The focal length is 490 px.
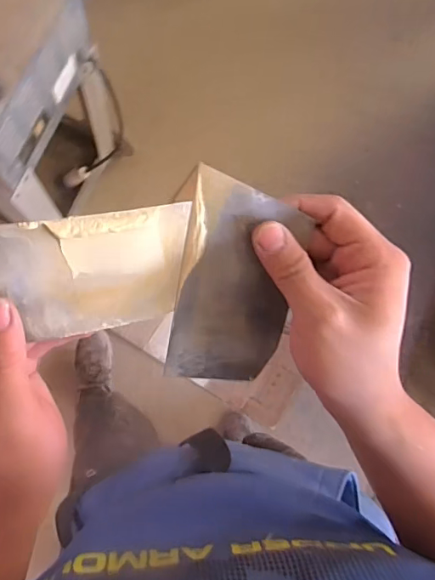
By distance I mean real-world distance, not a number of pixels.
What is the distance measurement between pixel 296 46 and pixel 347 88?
0.266 meters

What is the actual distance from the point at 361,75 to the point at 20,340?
6.817 feet

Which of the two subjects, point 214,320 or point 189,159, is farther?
point 189,159

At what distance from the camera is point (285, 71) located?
207.9 centimetres

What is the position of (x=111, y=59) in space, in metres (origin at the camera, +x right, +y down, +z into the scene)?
(-0.447, -0.968, 2.011)

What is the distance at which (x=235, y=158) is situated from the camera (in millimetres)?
2309

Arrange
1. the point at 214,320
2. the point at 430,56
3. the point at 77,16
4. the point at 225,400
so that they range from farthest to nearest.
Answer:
1. the point at 430,56
2. the point at 225,400
3. the point at 77,16
4. the point at 214,320

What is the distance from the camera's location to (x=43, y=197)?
3.482 feet

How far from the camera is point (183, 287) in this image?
0.301m

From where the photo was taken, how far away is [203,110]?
2.192 m

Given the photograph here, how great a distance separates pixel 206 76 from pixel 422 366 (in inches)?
57.21

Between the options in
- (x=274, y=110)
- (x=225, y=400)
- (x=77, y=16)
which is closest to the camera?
(x=77, y=16)

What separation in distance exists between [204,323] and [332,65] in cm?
199.0

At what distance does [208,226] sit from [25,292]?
0.359 feet

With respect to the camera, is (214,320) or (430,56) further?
(430,56)

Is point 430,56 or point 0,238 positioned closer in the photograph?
point 0,238

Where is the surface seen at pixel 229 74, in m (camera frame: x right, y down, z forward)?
(0.049, -0.928, 2.100)

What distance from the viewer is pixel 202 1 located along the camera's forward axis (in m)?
1.908

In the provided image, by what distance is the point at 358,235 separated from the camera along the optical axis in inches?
11.09

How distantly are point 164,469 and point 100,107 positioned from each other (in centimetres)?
107.7

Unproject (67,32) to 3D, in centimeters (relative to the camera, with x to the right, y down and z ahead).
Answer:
(-28.6, -49.0, 90.2)

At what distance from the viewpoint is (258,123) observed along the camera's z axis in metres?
2.214

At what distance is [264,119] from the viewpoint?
2.202 m
